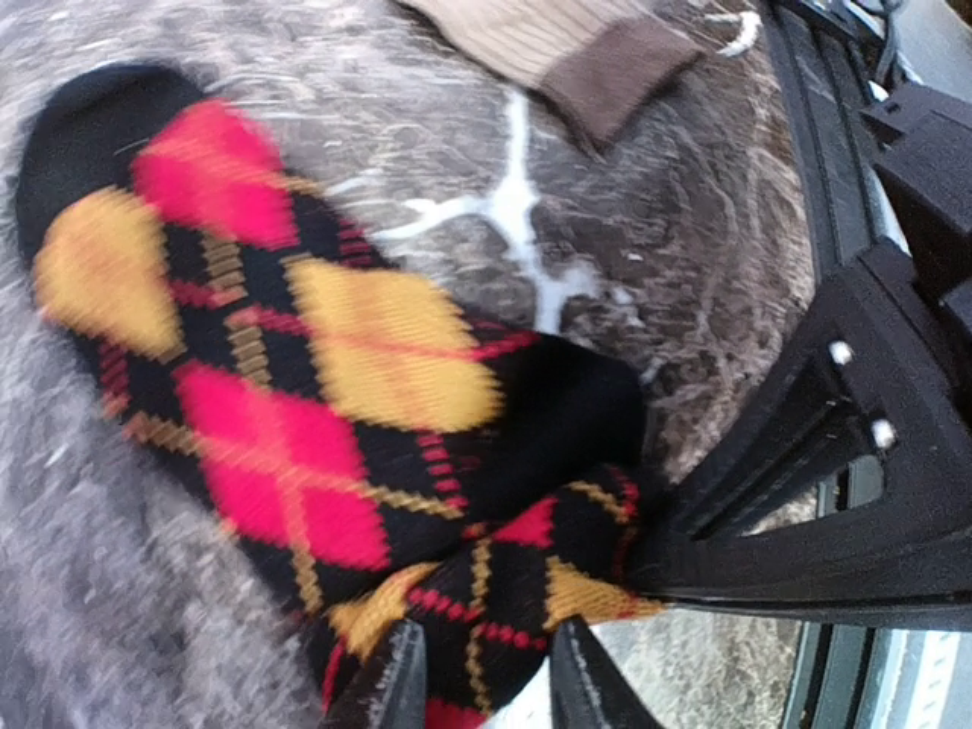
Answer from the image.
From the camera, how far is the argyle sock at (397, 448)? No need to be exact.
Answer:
about 11 cm
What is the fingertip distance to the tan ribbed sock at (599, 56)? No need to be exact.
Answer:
about 17 cm
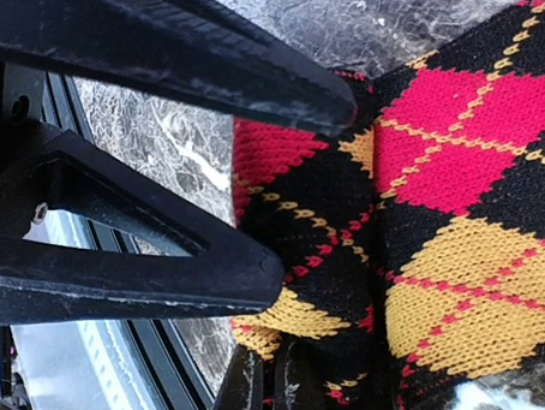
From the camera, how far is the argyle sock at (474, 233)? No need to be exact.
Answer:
about 7 cm
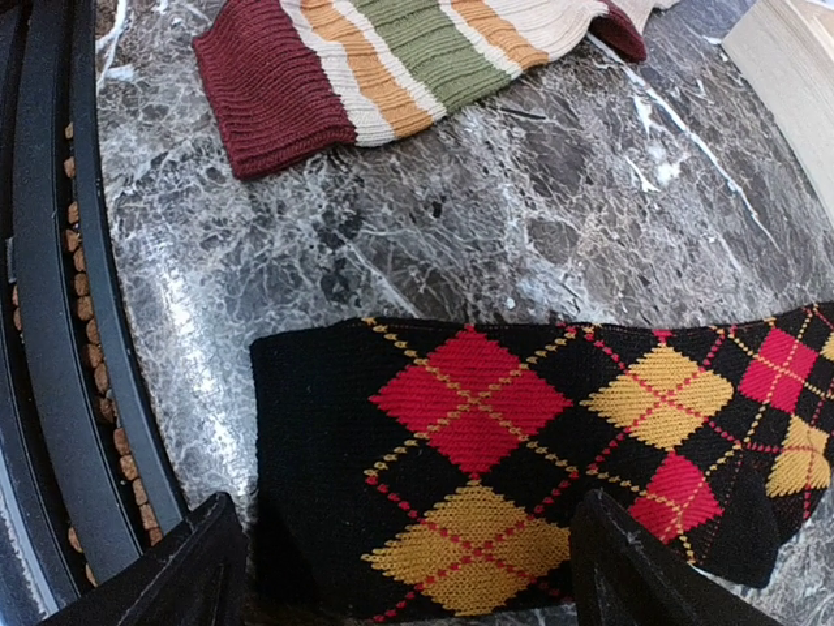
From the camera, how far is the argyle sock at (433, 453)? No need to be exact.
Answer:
about 11 cm
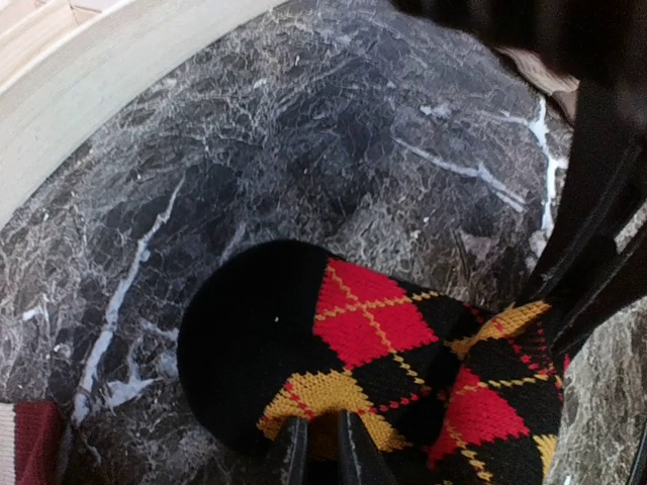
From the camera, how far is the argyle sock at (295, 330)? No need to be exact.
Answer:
about 10 cm
